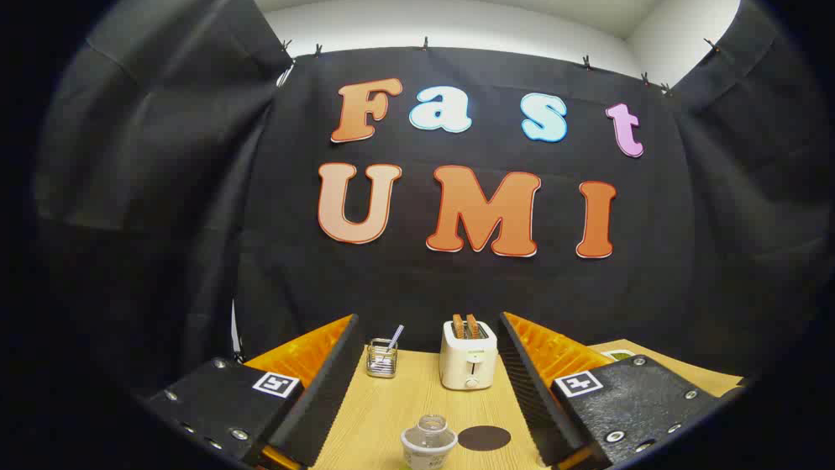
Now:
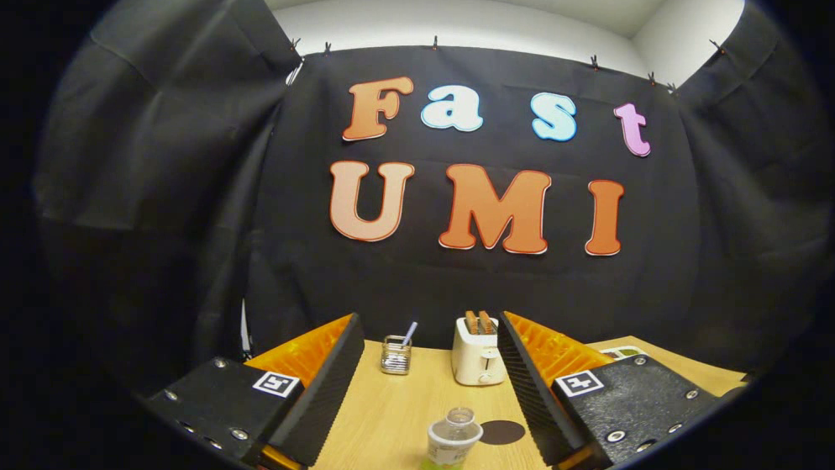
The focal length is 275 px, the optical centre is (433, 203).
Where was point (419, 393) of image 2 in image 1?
[404, 397]
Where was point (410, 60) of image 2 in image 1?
[399, 61]
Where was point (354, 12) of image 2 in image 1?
[346, 13]
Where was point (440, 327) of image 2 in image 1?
[431, 330]
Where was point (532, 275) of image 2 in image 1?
[521, 278]
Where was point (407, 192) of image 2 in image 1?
[395, 194]
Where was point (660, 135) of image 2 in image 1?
[653, 136]
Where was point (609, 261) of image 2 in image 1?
[601, 263]
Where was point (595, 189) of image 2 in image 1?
[586, 191]
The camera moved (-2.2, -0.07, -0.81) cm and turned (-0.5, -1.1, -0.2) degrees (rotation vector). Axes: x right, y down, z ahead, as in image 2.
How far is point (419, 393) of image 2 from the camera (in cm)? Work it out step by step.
In image 1: (404, 397)
Lens distortion: too large to triangulate
Depth by eye: about 43.5 cm
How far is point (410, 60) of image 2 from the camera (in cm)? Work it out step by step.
In image 1: (399, 61)
Lens distortion: too large to triangulate
Depth by eye: about 103.1 cm
